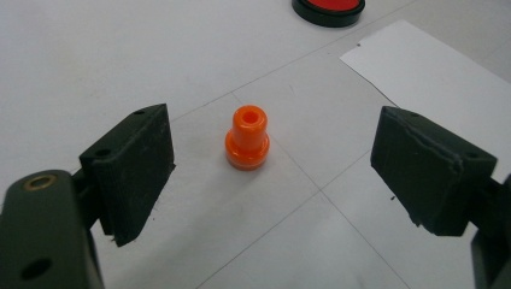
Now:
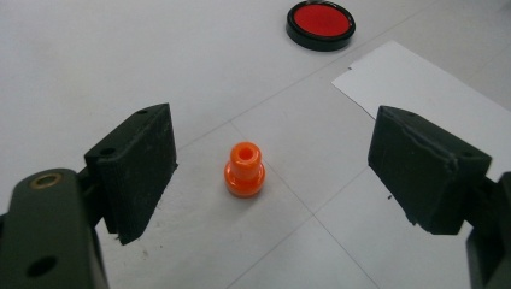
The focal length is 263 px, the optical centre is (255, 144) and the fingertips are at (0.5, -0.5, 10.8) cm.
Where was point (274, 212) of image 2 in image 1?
[278, 186]
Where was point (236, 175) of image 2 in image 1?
[239, 143]
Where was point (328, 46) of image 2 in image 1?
[336, 21]
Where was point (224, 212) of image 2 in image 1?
[224, 184]
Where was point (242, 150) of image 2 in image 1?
[246, 113]
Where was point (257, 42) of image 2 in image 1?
[261, 15]
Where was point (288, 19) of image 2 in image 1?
out of view
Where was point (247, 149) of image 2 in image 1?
[252, 113]
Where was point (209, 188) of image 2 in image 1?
[207, 159]
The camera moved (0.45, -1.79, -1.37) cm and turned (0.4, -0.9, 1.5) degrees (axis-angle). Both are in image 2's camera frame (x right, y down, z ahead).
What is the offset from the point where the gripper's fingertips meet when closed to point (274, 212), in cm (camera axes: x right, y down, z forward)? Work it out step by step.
Match in image 1: (278, 186)
Lens distortion: small
Without the rotation = (278, 186) rotated by (-0.4, 0.9, -1.5) degrees = (283, 187)
Shift in y = 187 - 212 = -25 px
Pixels from centre = 187 - 144 = 43 px
Depth = (focal length * move down - pixels from centre * move ahead) / shift = (263 * (-1.79) - 43 * (-1.37)) / (-25) = (-470.77 - (-58.91)) / (-25) = -411.86 / (-25) = 16.5 cm
Right of the camera = (x - centre x) * depth / focal length = (274 - 255) * 16.5 / 263 = 1.2 cm
Down from the camera = (y - centre y) * depth / focal length = (212 - 144) * 16.5 / 263 = 4.3 cm
Offset = (right, down, depth) - fingertips = (1.2, 4.3, 16.5) - (0.5, -0.5, 10.8) = (0.7, 4.8, 5.7) cm
Between the fingers? no
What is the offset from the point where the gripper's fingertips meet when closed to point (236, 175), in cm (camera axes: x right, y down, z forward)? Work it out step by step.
Match in image 1: (239, 143)
Lens distortion: small
Without the rotation = (239, 143) rotated by (-0.4, 0.9, -1.5) degrees = (243, 145)
Shift in y = 145 - 175 = -30 px
Pixels from centre = 145 - 144 = 1 px
Depth = (focal length * move down - pixels from centre * move ahead) / shift = (263 * (-1.79) - 1 * (-1.37)) / (-30) = (-470.77 - (-1.37)) / (-30) = -469.4 / (-30) = 15.6 cm
Right of the camera = (x - centre x) * depth / focal length = (236 - 255) * 15.6 / 263 = -1.1 cm
Down from the camera = (y - centre y) * depth / focal length = (175 - 144) * 15.6 / 263 = 1.8 cm
Offset = (right, down, depth) - fingertips = (-1.1, 1.8, 15.6) - (0.5, -0.5, 10.8) = (-1.6, 2.3, 4.8) cm
Between the fingers? no
